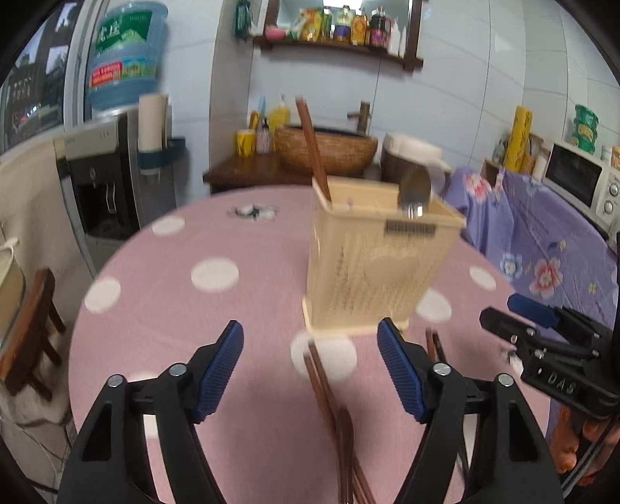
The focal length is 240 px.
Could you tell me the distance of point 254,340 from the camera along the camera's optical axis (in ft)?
0.80

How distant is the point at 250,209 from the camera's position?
49.5cm

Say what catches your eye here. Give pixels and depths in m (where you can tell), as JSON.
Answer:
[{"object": "water dispenser", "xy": [105, 182]}, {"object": "cream plastic utensil holder", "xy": [372, 268], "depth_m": 0.203}]

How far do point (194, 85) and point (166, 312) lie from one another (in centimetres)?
75.2

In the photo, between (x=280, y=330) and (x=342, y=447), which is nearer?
(x=342, y=447)

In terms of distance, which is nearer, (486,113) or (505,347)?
(505,347)

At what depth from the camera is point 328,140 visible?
650 millimetres

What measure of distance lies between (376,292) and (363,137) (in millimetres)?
832

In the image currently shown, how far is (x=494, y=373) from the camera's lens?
0.713ft

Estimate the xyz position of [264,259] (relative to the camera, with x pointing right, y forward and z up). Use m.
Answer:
(-0.071, 0.361, 0.001)

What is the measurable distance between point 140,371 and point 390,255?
0.28 m

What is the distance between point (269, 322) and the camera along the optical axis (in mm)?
266

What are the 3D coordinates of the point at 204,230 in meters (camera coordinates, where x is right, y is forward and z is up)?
(-0.198, 0.409, 0.055)

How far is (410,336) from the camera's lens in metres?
0.27

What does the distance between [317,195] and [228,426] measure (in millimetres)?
215

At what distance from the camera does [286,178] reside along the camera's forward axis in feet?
2.29

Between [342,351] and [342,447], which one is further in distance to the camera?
[342,351]

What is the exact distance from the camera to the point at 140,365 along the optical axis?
186 millimetres
